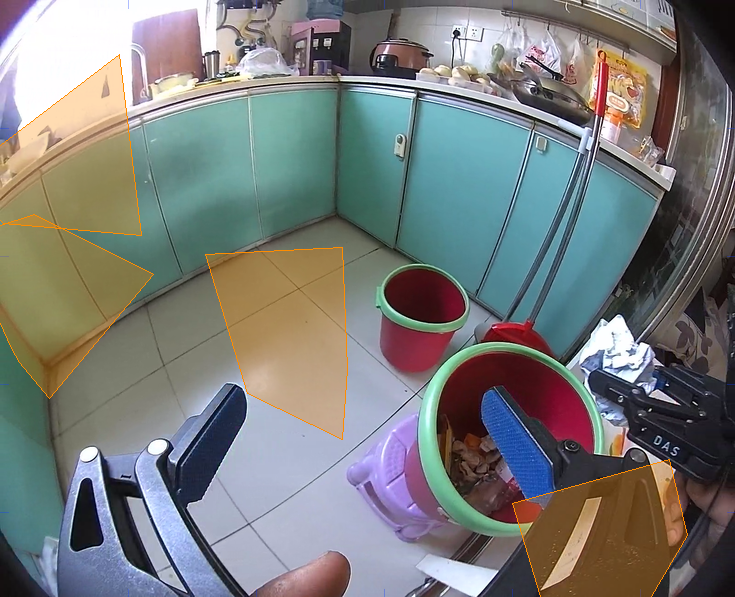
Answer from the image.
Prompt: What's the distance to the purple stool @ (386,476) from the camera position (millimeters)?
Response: 434 millimetres

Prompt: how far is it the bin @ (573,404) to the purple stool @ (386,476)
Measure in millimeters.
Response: 334 millimetres

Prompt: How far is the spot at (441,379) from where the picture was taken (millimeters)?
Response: 290 millimetres

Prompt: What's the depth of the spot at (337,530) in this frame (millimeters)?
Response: 515 millimetres

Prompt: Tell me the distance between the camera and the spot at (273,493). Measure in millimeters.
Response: 566 millimetres

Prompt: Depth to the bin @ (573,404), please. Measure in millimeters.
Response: 287 millimetres

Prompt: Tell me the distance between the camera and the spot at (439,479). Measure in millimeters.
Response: 214 millimetres

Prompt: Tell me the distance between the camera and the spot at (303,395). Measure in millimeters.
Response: 777 millimetres

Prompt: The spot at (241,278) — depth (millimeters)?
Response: 1108 millimetres

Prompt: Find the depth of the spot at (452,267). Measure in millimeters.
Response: 1072 millimetres

